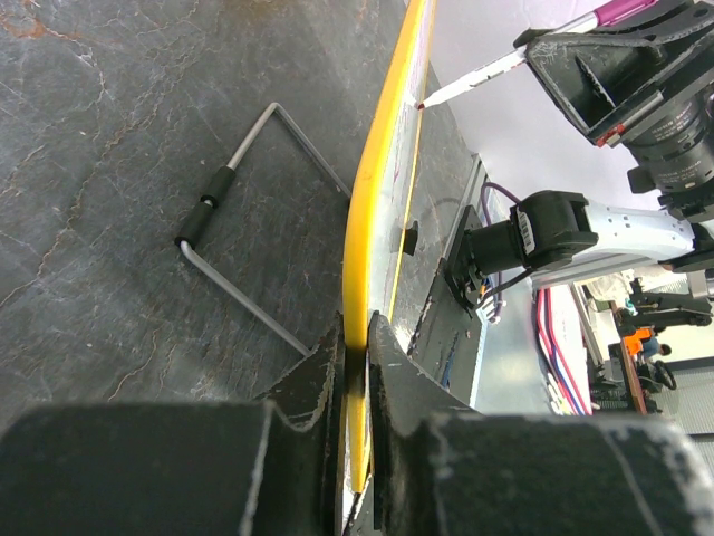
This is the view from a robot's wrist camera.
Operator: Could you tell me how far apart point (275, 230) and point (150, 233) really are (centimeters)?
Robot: 9 cm
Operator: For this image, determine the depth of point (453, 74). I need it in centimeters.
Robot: 74 cm
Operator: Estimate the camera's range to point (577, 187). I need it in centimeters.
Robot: 80 cm
